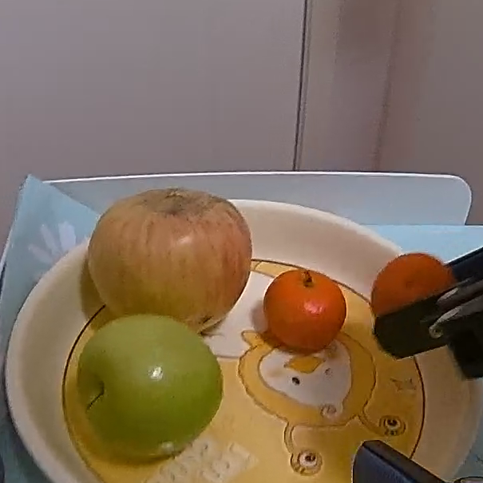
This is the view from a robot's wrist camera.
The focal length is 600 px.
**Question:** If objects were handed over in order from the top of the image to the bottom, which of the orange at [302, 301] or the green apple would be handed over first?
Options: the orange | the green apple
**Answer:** the orange

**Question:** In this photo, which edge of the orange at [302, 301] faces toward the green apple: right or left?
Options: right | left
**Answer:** left

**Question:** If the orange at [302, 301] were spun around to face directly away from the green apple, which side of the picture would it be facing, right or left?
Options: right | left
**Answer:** right

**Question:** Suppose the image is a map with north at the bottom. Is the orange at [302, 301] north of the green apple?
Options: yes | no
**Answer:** no

